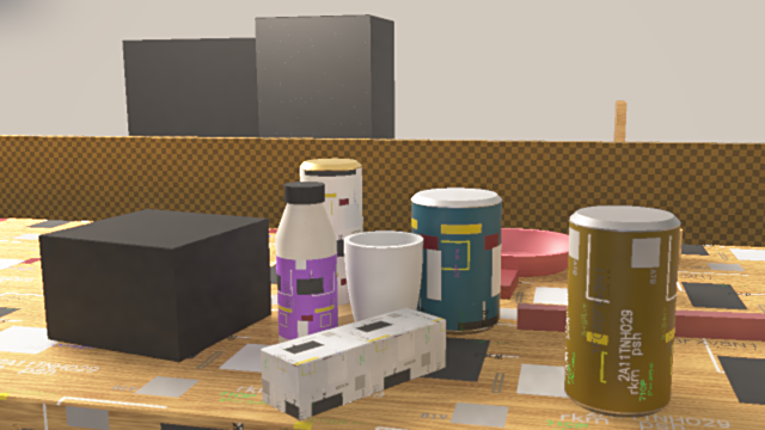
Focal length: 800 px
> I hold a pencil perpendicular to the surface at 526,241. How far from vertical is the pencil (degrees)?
58
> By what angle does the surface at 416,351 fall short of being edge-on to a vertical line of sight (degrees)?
0
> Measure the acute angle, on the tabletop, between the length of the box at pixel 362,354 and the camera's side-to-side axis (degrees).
42
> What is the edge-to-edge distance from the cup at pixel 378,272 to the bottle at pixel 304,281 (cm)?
0.8
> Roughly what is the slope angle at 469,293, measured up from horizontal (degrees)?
90
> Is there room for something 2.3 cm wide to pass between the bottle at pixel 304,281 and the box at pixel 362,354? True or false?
true
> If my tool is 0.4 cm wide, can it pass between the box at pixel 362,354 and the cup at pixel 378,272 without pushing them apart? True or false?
true
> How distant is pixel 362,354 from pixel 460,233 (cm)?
15.2
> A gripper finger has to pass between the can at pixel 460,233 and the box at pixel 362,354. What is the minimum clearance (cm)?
5.0
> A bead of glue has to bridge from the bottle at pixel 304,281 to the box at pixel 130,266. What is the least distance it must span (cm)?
5.2
